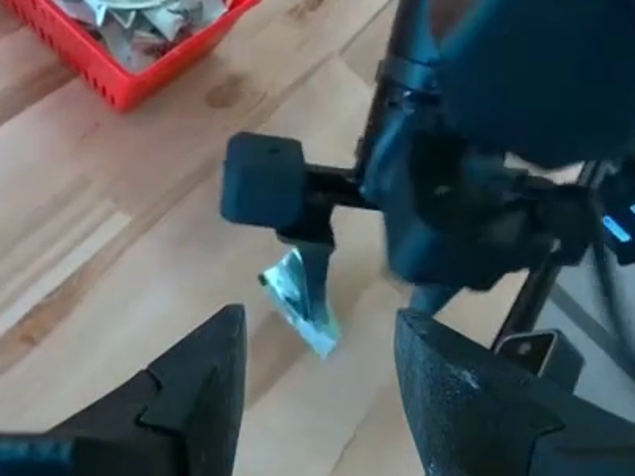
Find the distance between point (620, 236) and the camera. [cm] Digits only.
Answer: 58.0
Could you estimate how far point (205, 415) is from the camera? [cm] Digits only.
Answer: 7.2
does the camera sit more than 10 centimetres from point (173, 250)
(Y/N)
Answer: Y
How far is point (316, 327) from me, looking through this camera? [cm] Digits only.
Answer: 29.5
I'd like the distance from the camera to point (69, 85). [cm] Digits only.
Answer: 29.4
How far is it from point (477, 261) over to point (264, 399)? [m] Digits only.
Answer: 0.139
